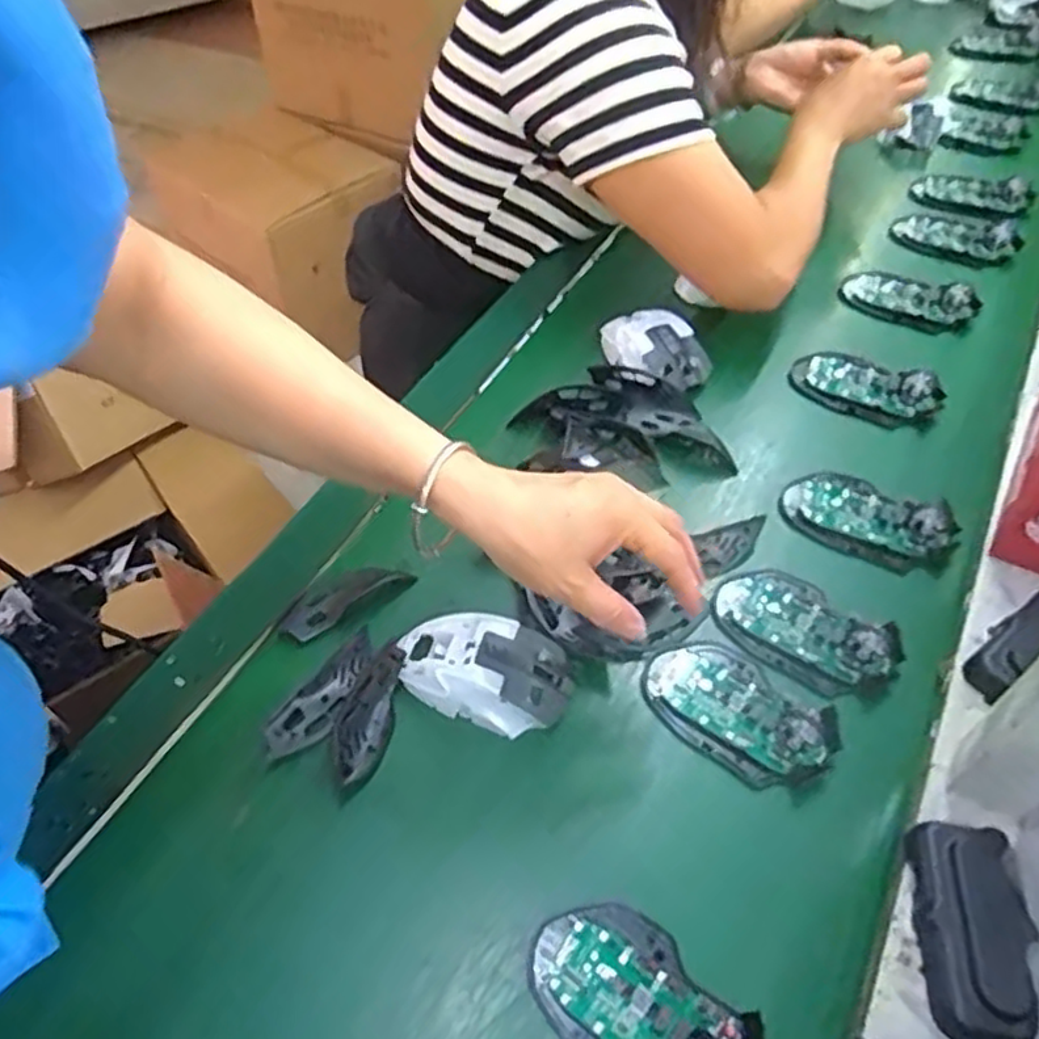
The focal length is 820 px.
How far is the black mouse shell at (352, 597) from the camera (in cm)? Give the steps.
Opposite edges: (283, 637), (403, 571)
True span: about 9.7 cm
Span in pixels = sqrt((403 - 283)^2 + (637 - 571)^2) = 137 px
Depth = focal length * true span / span in pixels = 820 * 9.7 / 137 = 58.1 cm
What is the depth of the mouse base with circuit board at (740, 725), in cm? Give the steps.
Opposite edges: (647, 664), (829, 768)
True span: about 13.3 cm
Span in pixels = sqrt((829 - 647)^2 + (768 - 664)^2) = 210 px
Depth = focal length * true span / span in pixels = 820 * 13.3 / 210 = 51.9 cm
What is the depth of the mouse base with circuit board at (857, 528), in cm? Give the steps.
Opposite edges: (778, 497), (956, 545)
True span: about 13.7 cm
Span in pixels = sqrt((956 - 778)^2 + (545 - 497)^2) = 184 px
Depth = focal length * true span / span in pixels = 820 * 13.7 / 184 = 61.1 cm
